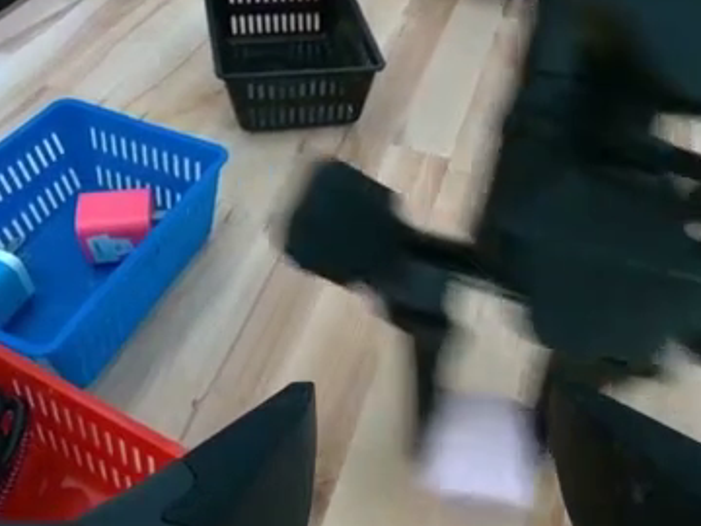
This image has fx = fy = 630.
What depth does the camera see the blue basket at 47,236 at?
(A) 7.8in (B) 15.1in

B

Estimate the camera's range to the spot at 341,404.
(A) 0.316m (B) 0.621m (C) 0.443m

A

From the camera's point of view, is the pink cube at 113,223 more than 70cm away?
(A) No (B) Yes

A

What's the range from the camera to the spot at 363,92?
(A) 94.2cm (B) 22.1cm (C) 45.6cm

C

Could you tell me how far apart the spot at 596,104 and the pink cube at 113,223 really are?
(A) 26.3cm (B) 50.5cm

A

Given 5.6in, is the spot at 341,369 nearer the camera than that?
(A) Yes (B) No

B

